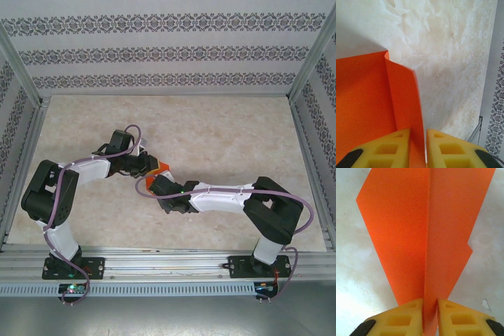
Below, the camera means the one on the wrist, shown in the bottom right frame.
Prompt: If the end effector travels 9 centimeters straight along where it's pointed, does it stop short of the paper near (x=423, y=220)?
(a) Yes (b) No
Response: b

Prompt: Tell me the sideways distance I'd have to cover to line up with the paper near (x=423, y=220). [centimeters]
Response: Left by 0.6 centimeters

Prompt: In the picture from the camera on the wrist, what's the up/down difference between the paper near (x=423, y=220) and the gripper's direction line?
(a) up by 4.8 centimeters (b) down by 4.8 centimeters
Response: a

